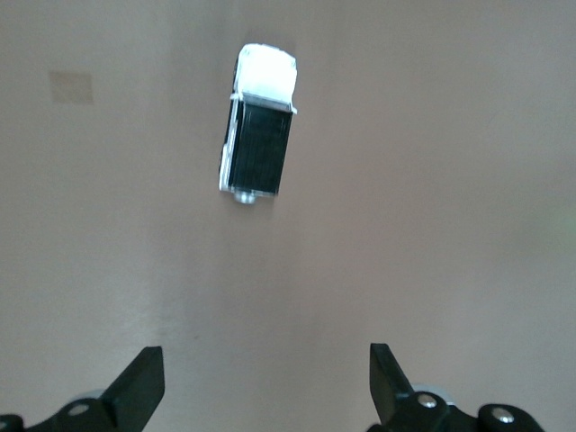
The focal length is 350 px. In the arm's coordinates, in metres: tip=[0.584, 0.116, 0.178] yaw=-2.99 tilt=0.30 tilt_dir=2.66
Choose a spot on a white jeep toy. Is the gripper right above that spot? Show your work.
White jeep toy: pixel (258, 126)
Going straight down, the gripper lands at: (232, 235)
Error right in the image ≈ 0.024 m
Error up in the image ≈ 0.103 m
Image right, in the arm's axes = (cos(yaw), sin(yaw)) = (cos(-2.99), sin(-2.99)) = (-0.989, -0.151)
Image up, in the arm's axes = (-sin(yaw), cos(yaw)) = (0.151, -0.989)
Move = error right * image right + error up * image up = 0.024 * (-0.989, -0.151) + 0.103 * (0.151, -0.989) = (-0.008, -0.105) m
Goal = tip + move = (0.584, 0.116) + (-0.008, -0.105) = (0.576, 0.011) m
Length of the move = sqrt((-0.008)^2 + (-0.105)^2) = 0.105 m
Lined up (within 0.02 m)? 0.105 >= 0.02, so no
